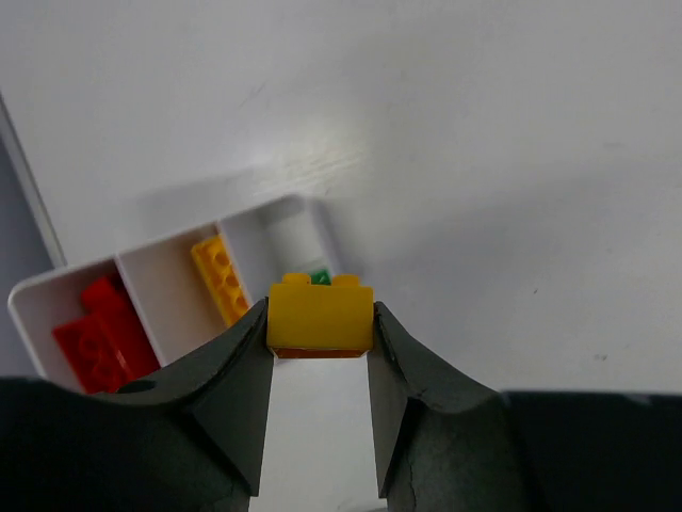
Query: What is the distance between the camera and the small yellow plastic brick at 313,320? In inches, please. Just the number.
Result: 4.9
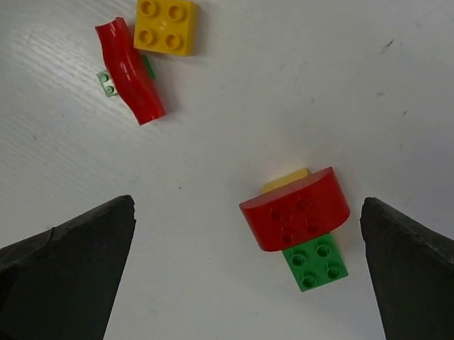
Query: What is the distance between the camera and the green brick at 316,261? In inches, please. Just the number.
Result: 9.5
